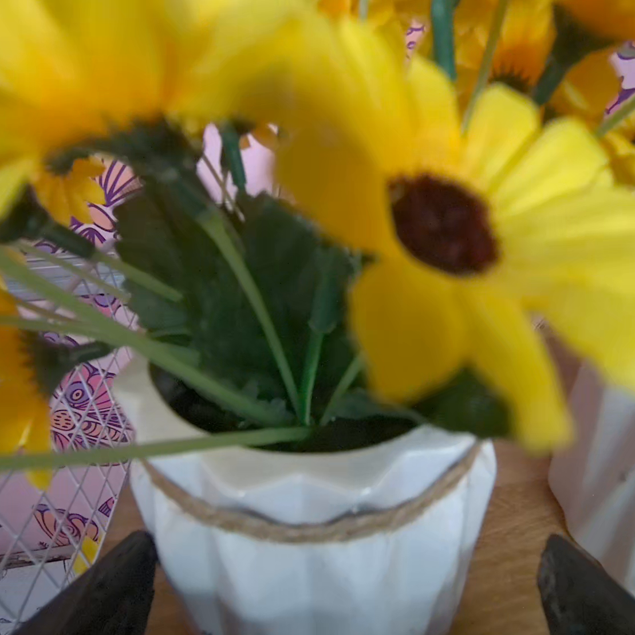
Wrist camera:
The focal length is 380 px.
> What depth would a depth sensor at the camera report for the white ribbed sunflower pot at (326, 604)? In m, please. Round it.
0.07 metres.
